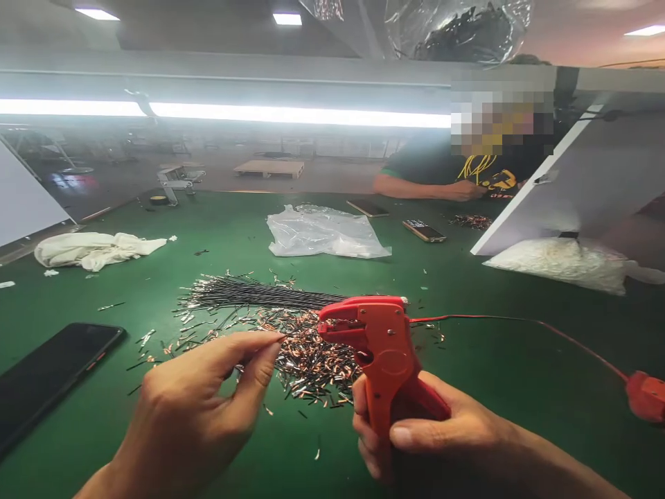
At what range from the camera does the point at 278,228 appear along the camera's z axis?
483 mm

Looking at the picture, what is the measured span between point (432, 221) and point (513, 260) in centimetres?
26.6

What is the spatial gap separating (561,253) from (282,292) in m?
0.507

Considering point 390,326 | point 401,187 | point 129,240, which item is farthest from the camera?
point 401,187

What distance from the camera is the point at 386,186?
91.6 cm

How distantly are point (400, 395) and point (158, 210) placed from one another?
0.786m

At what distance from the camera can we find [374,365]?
6.71 inches

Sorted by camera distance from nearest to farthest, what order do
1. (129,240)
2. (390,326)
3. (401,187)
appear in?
1. (390,326)
2. (129,240)
3. (401,187)

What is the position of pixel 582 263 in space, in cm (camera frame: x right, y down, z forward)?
(42.8, 3.2, 42.3)

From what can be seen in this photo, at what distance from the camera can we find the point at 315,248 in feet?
1.551

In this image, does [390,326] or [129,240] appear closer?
[390,326]

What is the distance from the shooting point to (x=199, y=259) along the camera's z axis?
420 mm

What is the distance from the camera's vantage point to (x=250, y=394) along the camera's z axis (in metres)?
0.127

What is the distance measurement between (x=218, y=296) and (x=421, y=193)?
806mm

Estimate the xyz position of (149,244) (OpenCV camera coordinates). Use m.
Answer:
(-0.395, -0.014, 0.434)

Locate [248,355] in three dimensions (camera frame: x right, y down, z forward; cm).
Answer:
(-5.5, 9.1, 13.9)

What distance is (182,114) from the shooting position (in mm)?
212

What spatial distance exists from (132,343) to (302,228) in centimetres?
38.1

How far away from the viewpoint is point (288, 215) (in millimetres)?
529

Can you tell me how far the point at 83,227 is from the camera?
499 mm

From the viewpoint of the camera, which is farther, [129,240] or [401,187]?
[401,187]

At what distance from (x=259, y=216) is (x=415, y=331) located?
518 mm
